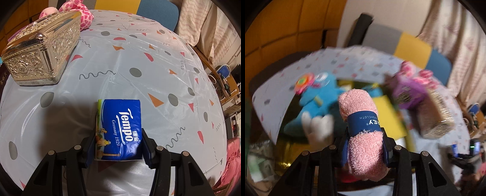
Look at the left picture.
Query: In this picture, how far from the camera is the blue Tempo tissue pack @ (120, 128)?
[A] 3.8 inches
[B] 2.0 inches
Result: A
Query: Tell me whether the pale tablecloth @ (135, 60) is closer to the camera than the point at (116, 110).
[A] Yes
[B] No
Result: B
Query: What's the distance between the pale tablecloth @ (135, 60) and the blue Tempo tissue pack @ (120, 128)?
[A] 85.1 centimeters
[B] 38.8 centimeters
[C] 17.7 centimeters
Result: C
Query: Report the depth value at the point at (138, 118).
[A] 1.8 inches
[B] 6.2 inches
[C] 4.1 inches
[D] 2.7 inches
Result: C
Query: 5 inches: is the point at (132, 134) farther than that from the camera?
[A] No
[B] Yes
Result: A
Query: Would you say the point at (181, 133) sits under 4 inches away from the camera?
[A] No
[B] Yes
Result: A
